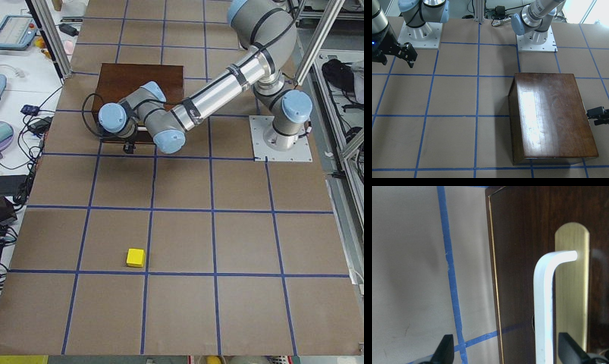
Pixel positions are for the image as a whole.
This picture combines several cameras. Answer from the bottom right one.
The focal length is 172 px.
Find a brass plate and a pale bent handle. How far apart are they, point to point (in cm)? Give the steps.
Brass plate: pixel (571, 282), depth ≈ 13.5 cm
Pale bent handle: pixel (544, 308), depth ≈ 12.4 cm
Gap across the image ≈ 3.1 cm
Depth gap = 13.5 − 12.4 = 1.1 cm
Straight-line distance = √(gap across the image² + depth gap²) = √(3.1² + 1.1²) = 3.3 cm
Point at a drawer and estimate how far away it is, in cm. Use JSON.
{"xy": [520, 260], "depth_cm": 20.5}
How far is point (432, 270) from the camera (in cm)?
23.8
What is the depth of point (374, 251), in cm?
20.5
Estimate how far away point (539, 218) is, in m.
0.166
